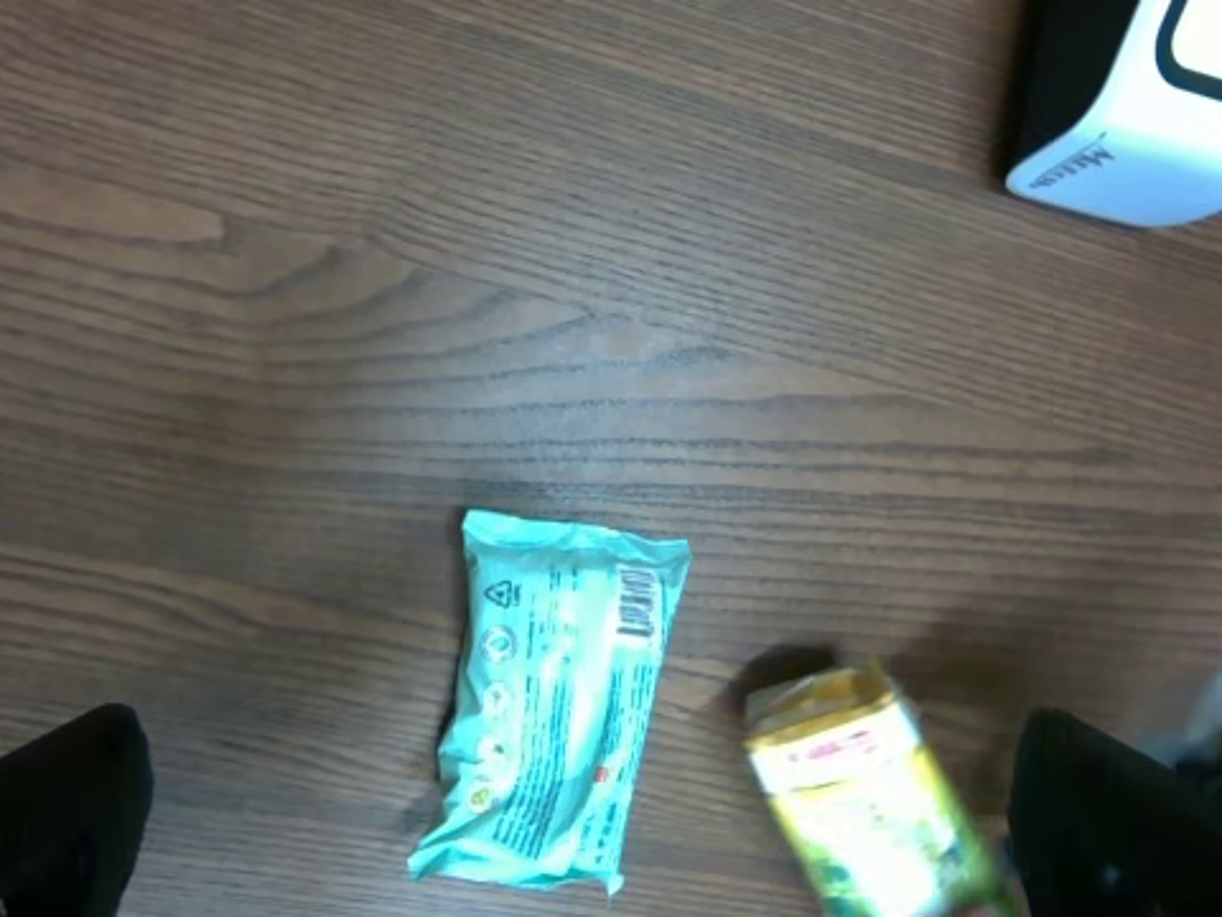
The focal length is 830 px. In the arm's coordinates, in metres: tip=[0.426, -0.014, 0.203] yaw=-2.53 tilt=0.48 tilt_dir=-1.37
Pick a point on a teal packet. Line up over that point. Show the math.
Teal packet: pixel (574, 584)
Spot straight below the gripper: (449, 545)
Offset right in the picture ≈ 0.041 m
Offset up in the picture ≈ -0.012 m
Picture right, in the arm's axes = (cos(yaw), sin(yaw)) = (cos(-2.53), sin(-2.53)) = (-0.819, -0.574)
Picture up, in the arm's axes = (-sin(yaw), cos(yaw)) = (0.574, -0.819)
Move = offset right * picture right + offset up * picture up = 0.041 * (-0.819, -0.574) + (-0.012) * (0.574, -0.819) = (-0.040, -0.014) m
Goal = tip + move = (0.426, -0.014) + (-0.040, -0.014) = (0.386, -0.028) m
Distance to move = sqrt((-0.040)^2 + (-0.014)^2) = 0.042 m
Lined up already (within 0.02 m)? 0.042 >= 0.02, so no
